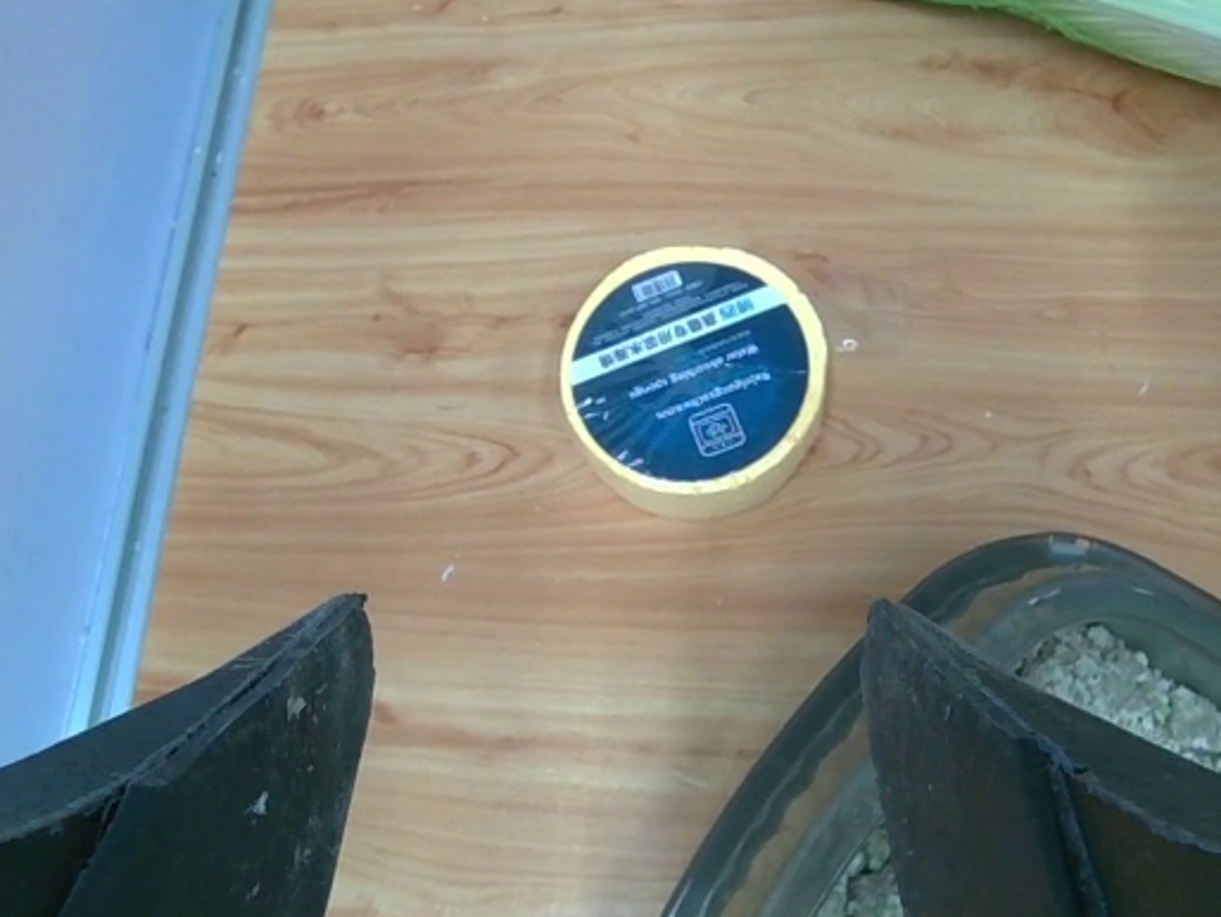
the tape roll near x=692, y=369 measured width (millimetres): 104
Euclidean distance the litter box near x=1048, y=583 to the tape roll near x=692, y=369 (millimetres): 157
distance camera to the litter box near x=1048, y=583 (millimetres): 320
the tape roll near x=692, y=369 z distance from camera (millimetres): 407
